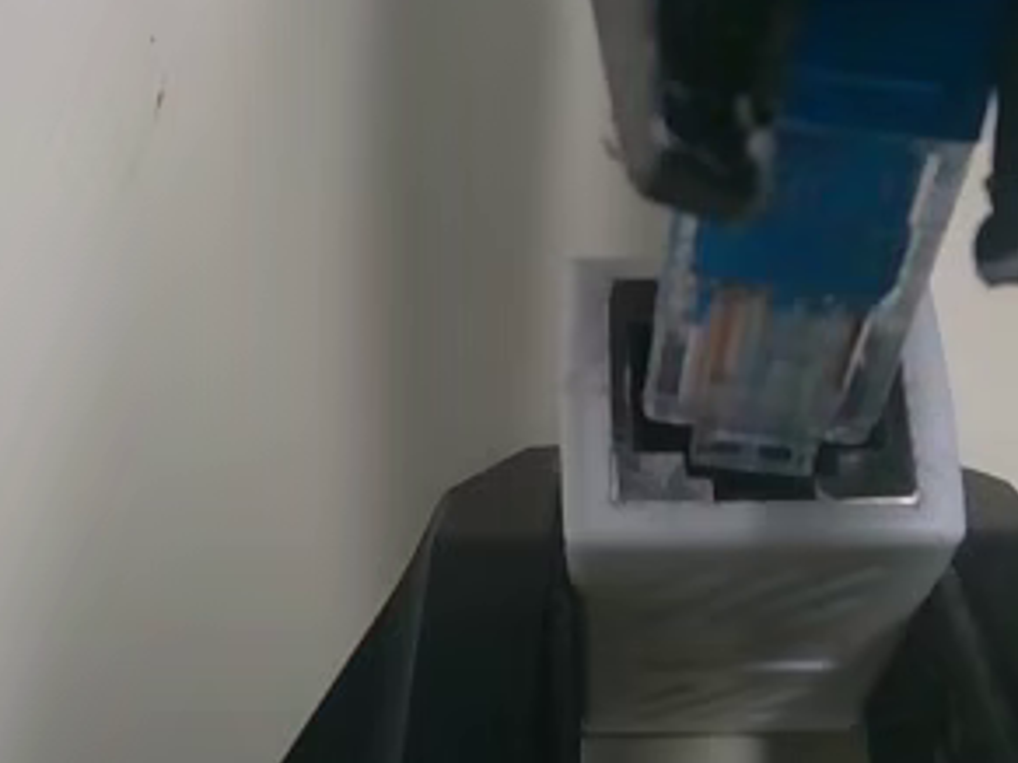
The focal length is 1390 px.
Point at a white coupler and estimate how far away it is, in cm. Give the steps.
Pixel: (764, 519)
Endpoints: (561, 497), (963, 497)
Size in the image = 963 - 561 = 402 px
Actual size ≈ 2.1 cm
Depth = focal length × actual size / size in the image = 1390 × 2.1 / 402 = 7.3 cm
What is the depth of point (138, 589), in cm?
10.0
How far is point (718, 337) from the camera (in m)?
0.07
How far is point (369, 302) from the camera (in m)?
0.11
